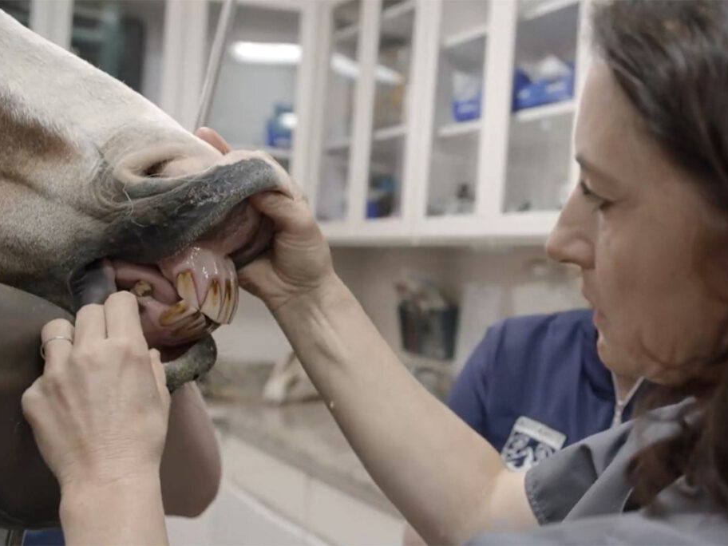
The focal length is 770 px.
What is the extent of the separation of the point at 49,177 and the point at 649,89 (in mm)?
409

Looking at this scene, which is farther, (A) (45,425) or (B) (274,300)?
(B) (274,300)

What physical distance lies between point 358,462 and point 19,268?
31.5 inches

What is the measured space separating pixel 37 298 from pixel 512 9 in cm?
123

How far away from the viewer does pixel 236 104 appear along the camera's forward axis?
190 centimetres

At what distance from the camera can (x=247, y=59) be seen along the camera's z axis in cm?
187

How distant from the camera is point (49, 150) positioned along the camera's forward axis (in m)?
0.55

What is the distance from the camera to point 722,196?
33 centimetres

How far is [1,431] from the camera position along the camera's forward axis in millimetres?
423

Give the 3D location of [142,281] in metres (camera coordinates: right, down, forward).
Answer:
(-0.15, 0.01, 0.51)

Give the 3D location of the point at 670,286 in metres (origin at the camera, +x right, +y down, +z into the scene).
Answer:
(0.15, 0.01, 0.37)

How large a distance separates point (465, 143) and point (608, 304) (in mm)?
1250

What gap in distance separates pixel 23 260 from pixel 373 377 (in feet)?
0.90

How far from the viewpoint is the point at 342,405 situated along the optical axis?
62 cm

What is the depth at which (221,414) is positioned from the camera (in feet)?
5.48

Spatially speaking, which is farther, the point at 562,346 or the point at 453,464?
the point at 562,346

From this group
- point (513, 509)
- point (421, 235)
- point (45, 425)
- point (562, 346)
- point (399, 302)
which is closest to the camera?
point (45, 425)

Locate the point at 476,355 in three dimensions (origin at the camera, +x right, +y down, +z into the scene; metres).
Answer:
(0.15, 0.11, 1.00)

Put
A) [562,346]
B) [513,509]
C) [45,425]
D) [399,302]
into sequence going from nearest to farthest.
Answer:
[45,425], [513,509], [562,346], [399,302]

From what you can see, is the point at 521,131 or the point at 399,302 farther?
the point at 399,302

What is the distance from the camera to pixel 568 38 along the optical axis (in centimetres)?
139

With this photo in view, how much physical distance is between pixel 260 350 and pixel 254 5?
2.84 feet

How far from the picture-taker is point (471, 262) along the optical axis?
1.85 metres
